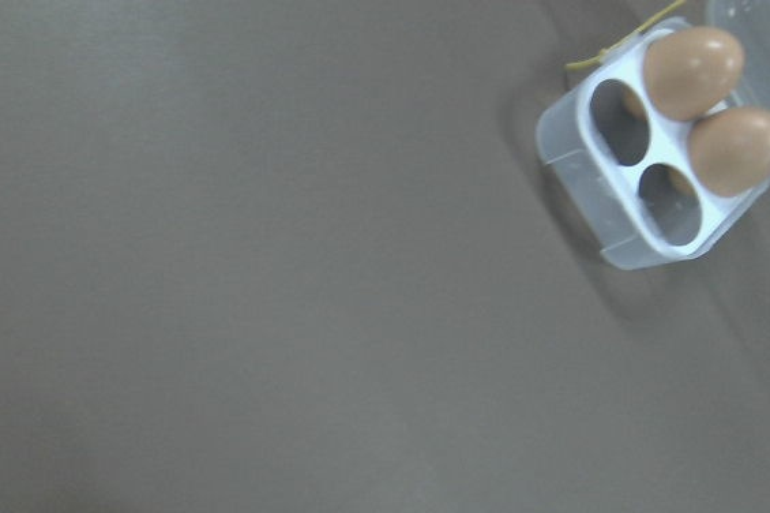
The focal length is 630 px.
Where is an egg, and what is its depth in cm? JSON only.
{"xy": [736, 146], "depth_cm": 29.8}
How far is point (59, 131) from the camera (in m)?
0.236
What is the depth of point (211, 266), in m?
0.251
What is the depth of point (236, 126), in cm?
26.2
